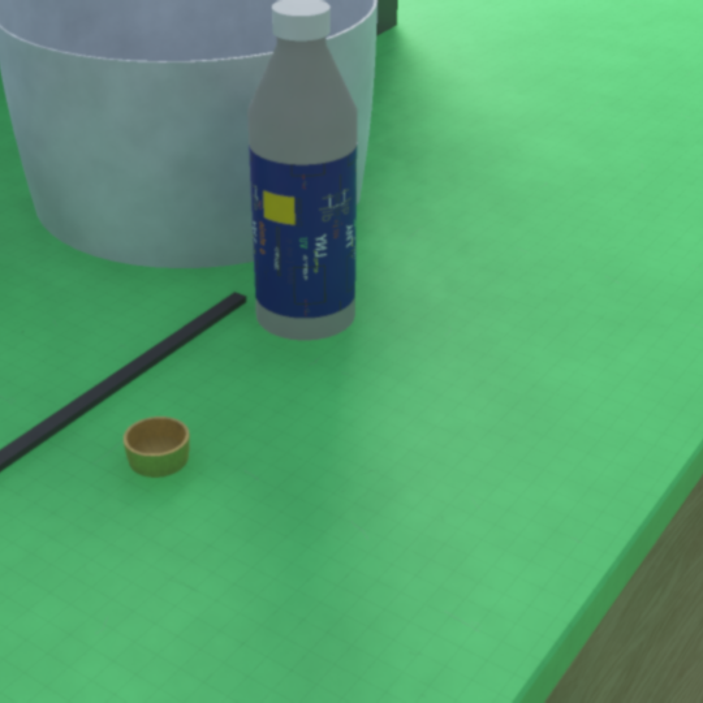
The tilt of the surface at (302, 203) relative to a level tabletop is 90 degrees.
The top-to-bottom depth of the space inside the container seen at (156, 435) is 1cm.
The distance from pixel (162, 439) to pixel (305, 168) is 16cm.
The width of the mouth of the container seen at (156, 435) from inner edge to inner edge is 3cm.
